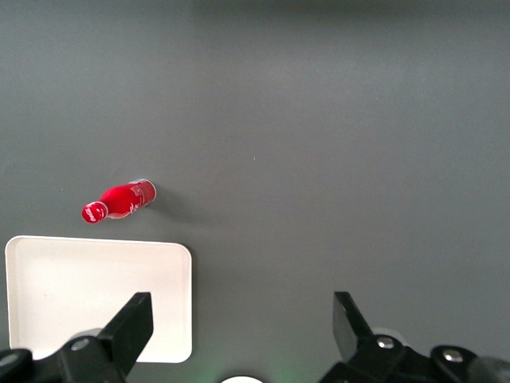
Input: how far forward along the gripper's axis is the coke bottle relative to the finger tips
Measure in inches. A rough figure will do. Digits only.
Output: 13
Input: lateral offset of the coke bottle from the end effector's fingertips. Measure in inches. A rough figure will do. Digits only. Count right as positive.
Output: -8
